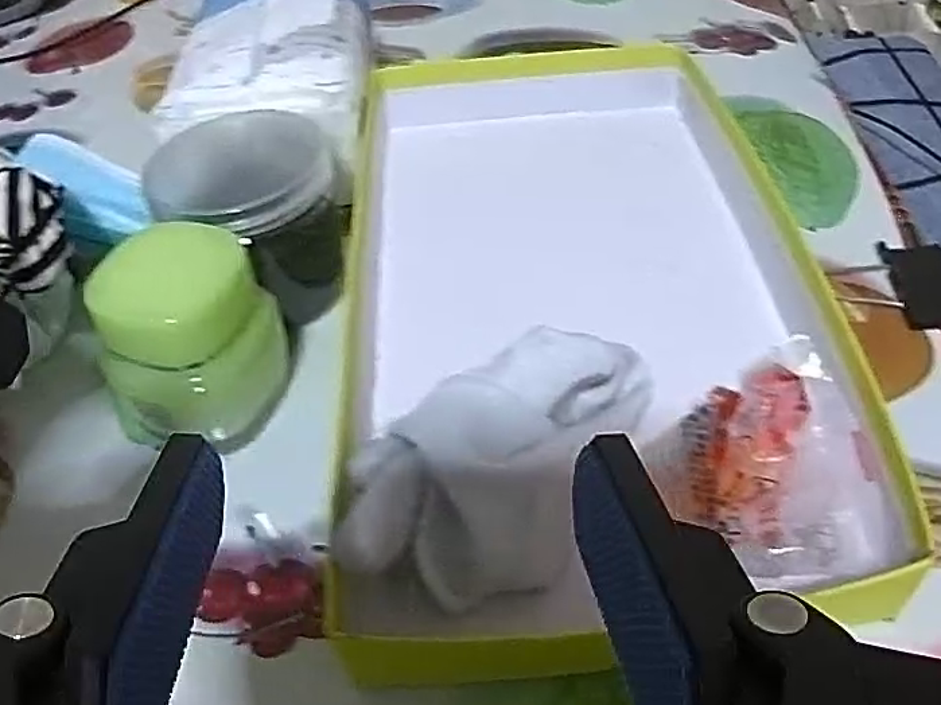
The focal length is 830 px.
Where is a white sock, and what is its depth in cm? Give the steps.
Pixel: (505, 448)
Edges: (424, 590), (553, 329)
Size in the image = √((553 − 424)² + (590 − 329)²) = 291 px
Actual size ≈ 7.3 cm
Distance from the camera = focal length × actual size ÷ size in the image = 830 × 7.3 ÷ 291 = 20.8 cm
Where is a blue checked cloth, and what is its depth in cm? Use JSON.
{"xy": [936, 166], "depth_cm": 59.2}
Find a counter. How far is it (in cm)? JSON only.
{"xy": [263, 704], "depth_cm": 19.3}
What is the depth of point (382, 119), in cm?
39.1
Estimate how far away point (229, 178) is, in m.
0.283
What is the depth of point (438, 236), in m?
0.333
